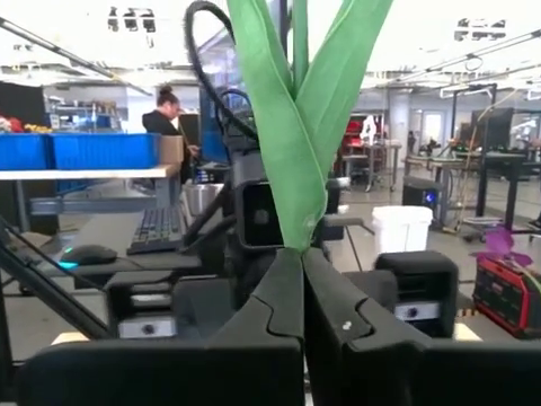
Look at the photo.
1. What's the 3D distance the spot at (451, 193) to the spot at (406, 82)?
6.0 feet
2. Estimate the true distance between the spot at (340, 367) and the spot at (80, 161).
7.3 feet
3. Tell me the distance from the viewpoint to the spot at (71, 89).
14.6 feet
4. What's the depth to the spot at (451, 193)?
13.4 feet
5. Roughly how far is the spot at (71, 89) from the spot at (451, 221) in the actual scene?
15.7 feet
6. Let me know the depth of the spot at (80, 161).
6.5 feet
